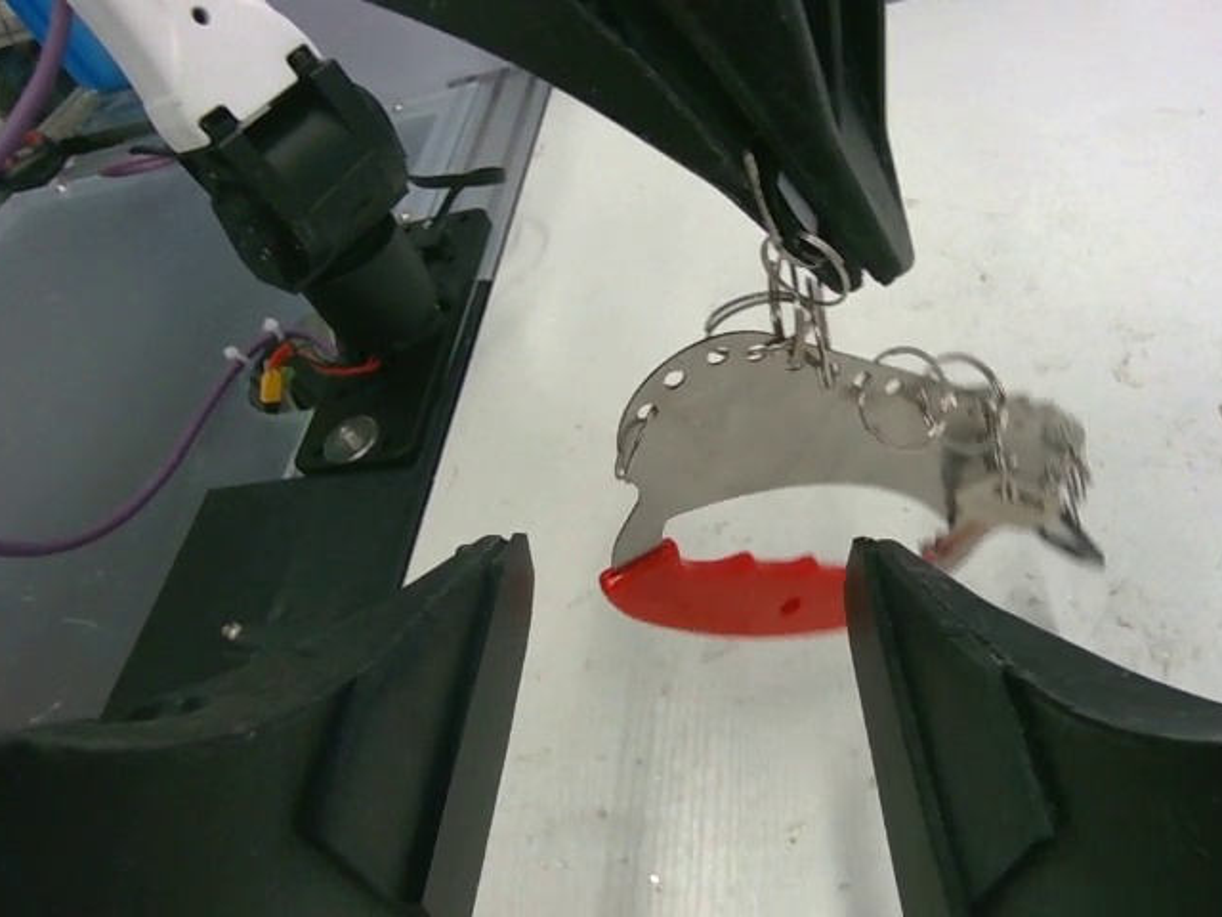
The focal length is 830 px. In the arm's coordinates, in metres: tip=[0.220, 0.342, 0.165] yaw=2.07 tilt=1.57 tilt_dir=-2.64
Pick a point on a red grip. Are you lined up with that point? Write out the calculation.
Red grip: pixel (739, 597)
Spot straight below the gripper: (806, 818)
Offset right in the picture ≈ -0.002 m
Offset up in the picture ≈ 0.027 m
Picture right, in the arm's axes = (cos(yaw), sin(yaw)) = (cos(2.07), sin(2.07)) = (-0.479, 0.878)
Picture up, in the arm's axes = (-sin(yaw), cos(yaw)) = (-0.878, -0.479)
Move = offset right × picture right + offset up × picture up = -0.002 × (-0.479, 0.878) + 0.027 × (-0.878, -0.479) = (-0.023, -0.015) m
Goal = tip + move = (0.220, 0.342) + (-0.023, -0.015) = (0.197, 0.327) m
Distance to move = √((-0.023)² + (-0.015)²) = 0.027 m
Lined up (within 0.02 m)? 0.027 ≥ 0.02, so no
